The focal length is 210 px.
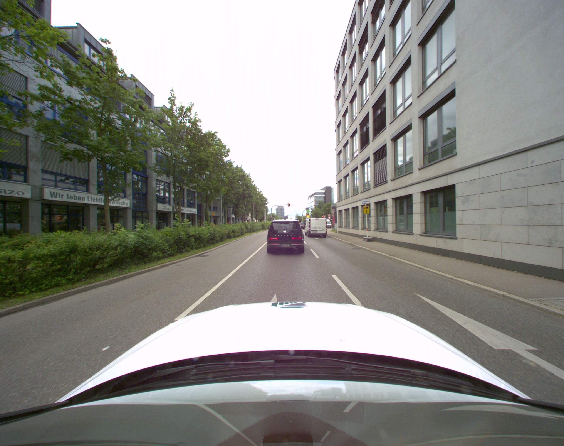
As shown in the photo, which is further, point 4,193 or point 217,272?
point 4,193

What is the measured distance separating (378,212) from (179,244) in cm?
1317

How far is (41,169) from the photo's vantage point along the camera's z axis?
42.9 ft

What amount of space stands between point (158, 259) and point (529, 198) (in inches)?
484

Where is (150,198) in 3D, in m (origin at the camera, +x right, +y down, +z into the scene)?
(-15.24, -2.54, 23.73)

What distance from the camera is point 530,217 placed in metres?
5.50

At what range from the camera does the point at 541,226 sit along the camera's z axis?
528cm

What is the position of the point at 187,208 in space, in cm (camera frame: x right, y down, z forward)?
(-1478, -188, 3167)

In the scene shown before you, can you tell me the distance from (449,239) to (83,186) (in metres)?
23.1

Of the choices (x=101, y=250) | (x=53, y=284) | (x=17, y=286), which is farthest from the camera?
(x=101, y=250)

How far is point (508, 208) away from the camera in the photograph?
6.03 m

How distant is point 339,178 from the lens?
2556 centimetres

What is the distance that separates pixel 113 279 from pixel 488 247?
11411 millimetres

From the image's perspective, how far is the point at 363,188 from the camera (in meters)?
18.1

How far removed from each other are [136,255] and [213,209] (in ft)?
123

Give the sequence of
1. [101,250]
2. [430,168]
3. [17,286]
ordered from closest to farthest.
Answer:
[17,286]
[101,250]
[430,168]

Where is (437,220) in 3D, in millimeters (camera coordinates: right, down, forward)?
(6654, -56, 9263)

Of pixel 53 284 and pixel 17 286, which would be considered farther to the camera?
pixel 53 284

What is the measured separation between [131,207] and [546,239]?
1044 inches

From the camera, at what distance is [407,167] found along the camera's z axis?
13.0 m

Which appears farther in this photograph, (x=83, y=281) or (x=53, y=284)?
(x=83, y=281)

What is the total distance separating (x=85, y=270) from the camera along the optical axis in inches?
246

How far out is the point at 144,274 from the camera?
7.03 m
